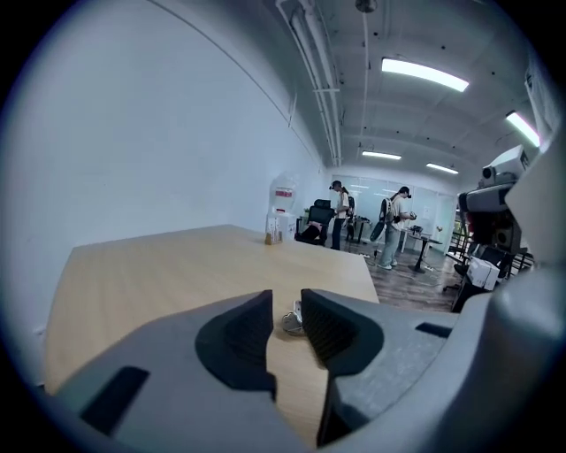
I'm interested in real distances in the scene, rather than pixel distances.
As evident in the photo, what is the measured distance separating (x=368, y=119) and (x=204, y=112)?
15.052 ft

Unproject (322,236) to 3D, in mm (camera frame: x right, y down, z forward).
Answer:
(696, 218, 2457)

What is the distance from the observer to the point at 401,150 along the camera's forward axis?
3.725 m

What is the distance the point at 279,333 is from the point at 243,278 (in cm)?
21.1

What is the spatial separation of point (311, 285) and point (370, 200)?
542.7 centimetres

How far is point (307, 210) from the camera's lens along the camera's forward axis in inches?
122.75

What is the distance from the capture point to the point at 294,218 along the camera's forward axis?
1.802 m

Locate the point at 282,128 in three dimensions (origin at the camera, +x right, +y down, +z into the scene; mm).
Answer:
(-38, -1325, 1602)

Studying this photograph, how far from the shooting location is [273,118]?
1.366 metres

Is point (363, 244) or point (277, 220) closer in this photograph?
point (277, 220)

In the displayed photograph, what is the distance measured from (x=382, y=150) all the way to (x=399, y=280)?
4.601 meters

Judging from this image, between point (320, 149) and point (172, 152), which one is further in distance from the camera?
point (320, 149)

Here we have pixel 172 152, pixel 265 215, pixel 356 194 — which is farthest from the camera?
pixel 356 194

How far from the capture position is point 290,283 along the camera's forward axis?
1.256ft

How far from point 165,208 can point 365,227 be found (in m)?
5.406

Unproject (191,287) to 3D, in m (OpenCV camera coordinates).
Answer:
(-0.240, 0.161, 0.283)

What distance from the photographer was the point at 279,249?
65.8 cm

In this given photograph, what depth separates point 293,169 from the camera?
2.155 metres

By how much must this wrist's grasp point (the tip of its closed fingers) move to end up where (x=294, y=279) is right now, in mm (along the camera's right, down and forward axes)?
(23, 120, 301)

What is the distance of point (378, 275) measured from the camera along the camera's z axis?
2132 mm

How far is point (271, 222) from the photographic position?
0.731m

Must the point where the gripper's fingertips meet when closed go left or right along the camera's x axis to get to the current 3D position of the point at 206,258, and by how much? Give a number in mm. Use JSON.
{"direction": "left", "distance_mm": 303}

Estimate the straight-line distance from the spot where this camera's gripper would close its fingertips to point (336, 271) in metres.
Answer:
0.451

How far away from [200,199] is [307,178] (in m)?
2.563

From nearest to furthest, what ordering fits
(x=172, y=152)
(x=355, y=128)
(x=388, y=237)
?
(x=172, y=152), (x=388, y=237), (x=355, y=128)

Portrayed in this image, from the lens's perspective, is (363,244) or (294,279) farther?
(363,244)

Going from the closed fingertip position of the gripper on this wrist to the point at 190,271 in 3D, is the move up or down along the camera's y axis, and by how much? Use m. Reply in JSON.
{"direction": "down", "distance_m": 0.090}
